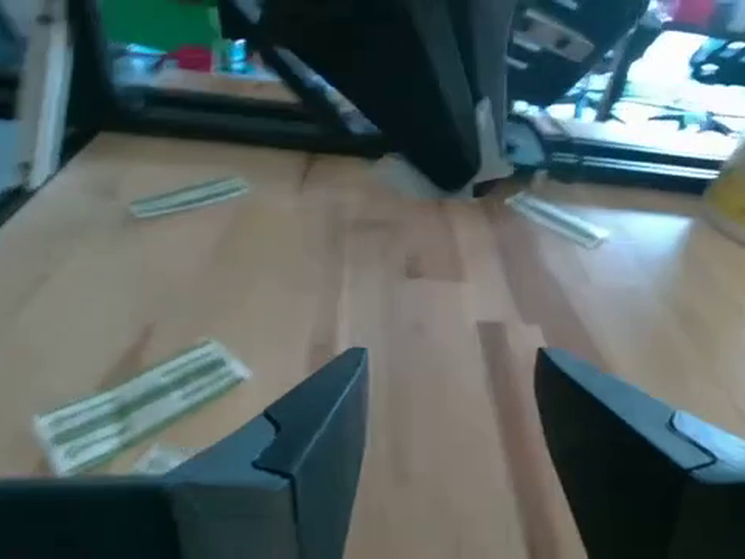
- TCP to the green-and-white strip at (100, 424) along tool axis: 97 mm.
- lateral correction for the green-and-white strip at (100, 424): Left.
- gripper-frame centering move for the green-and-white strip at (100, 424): Left by 155 mm; down by 88 mm.
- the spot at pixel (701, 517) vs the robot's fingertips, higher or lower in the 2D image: Lower.
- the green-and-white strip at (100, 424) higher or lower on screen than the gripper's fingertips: Lower.
